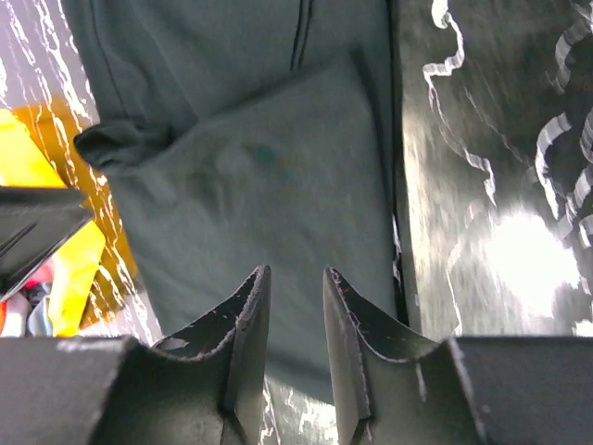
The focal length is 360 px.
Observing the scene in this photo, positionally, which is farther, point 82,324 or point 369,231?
point 82,324

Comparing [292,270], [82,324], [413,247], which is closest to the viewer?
[413,247]

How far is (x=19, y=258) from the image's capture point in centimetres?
24.7

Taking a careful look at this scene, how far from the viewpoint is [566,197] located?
0.156 meters

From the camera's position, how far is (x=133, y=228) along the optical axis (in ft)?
1.119

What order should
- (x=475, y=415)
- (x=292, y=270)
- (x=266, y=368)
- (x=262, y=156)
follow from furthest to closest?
(x=266, y=368) → (x=292, y=270) → (x=262, y=156) → (x=475, y=415)

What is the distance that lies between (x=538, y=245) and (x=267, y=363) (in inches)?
9.87

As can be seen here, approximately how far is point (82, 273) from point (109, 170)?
196 millimetres

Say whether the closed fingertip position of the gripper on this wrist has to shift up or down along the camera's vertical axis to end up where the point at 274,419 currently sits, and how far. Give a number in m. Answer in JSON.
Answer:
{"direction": "down", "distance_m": 0.180}

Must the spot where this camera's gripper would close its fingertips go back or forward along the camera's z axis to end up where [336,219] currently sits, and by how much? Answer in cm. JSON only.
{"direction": "forward", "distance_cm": 8.2}

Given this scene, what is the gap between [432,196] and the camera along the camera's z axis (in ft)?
0.623

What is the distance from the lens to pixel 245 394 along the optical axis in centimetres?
7.8

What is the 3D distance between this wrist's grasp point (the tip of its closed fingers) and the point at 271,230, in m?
0.122

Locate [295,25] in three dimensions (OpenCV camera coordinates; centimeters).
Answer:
(-0.3, -11.0, 19.7)

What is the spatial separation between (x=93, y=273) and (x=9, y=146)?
18.3 centimetres

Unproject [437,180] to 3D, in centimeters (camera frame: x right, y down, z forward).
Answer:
(7.0, -2.4, 18.5)

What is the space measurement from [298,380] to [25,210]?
24.6cm

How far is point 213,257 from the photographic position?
1.041ft

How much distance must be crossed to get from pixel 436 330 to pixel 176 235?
22.7cm

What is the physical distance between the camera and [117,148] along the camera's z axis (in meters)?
0.306

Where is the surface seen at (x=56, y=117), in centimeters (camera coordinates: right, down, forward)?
(-27.0, -12.1, 39.7)

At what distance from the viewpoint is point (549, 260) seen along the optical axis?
16.9cm

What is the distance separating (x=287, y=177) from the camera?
241 millimetres

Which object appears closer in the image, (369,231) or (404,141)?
(404,141)

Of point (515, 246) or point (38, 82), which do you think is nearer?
point (515, 246)

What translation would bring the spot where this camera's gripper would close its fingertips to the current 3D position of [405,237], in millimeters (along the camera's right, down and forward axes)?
(62, -13, 59)

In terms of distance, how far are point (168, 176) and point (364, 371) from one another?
0.283m
